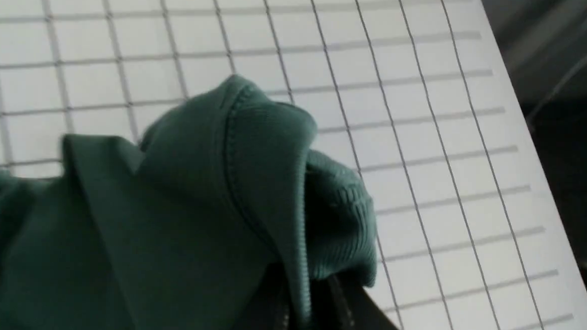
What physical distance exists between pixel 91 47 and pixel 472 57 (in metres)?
0.372

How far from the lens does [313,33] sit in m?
0.444

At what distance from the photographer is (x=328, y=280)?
0.101 meters

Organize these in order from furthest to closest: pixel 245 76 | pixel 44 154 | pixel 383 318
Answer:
pixel 245 76 > pixel 44 154 > pixel 383 318

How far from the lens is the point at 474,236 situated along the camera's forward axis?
430 millimetres

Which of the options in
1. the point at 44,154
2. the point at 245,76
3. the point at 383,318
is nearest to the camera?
the point at 383,318

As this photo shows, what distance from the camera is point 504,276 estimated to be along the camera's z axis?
1.399ft

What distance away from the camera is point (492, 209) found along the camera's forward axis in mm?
443

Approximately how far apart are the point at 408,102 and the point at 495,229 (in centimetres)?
14.9

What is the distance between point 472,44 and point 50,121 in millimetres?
414

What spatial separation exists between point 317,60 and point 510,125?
0.214 m

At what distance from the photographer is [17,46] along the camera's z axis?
36.8 cm

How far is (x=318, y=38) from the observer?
444 mm

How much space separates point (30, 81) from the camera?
0.364 meters

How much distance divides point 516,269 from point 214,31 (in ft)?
1.174

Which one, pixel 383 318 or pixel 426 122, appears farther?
pixel 426 122

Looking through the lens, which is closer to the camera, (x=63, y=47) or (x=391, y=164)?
(x=63, y=47)

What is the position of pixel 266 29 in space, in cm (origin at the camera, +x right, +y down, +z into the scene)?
(-2.6, -12.7, 43.1)

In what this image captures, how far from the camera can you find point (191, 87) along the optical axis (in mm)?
398

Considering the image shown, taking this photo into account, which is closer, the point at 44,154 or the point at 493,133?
the point at 44,154

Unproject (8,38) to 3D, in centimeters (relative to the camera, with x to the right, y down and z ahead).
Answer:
(-22.8, -10.1, 36.8)

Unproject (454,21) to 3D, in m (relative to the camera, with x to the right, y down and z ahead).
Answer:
(0.172, -0.153, 0.493)

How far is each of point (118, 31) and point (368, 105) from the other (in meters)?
0.233
